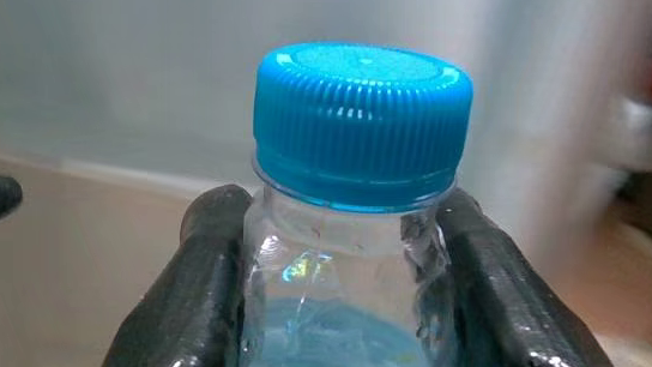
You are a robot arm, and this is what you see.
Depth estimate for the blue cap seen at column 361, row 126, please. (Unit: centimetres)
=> 6.0 cm.
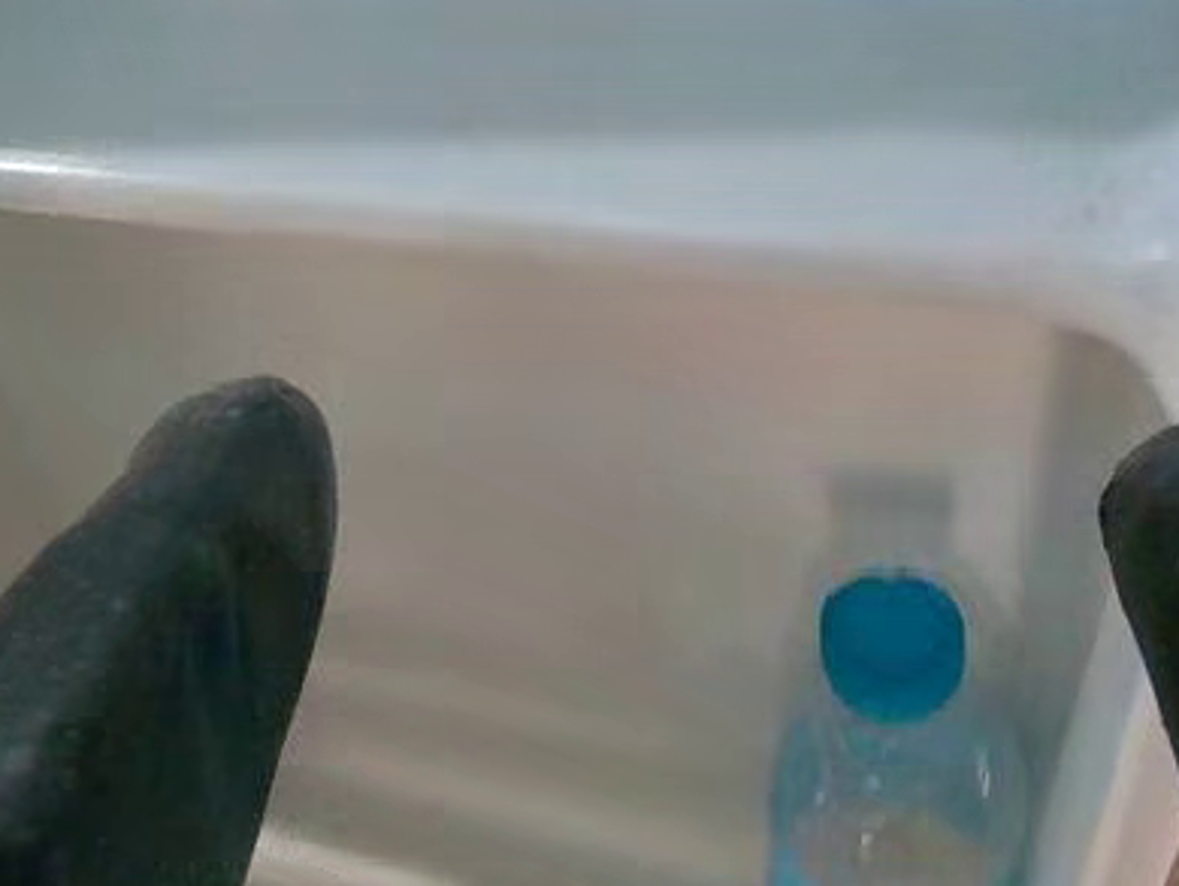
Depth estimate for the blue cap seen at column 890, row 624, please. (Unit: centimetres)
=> 25.1 cm.
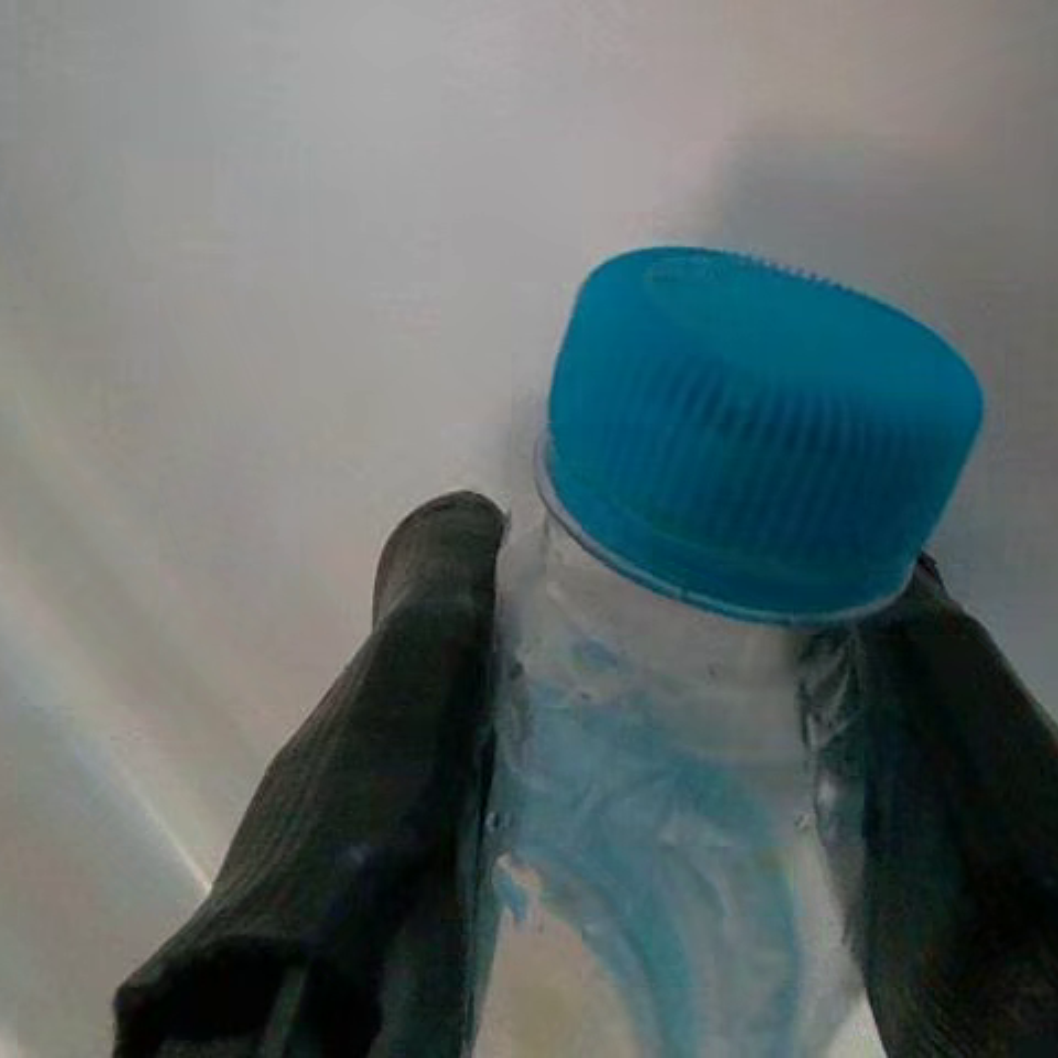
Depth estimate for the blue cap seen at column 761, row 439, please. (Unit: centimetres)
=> 6.3 cm.
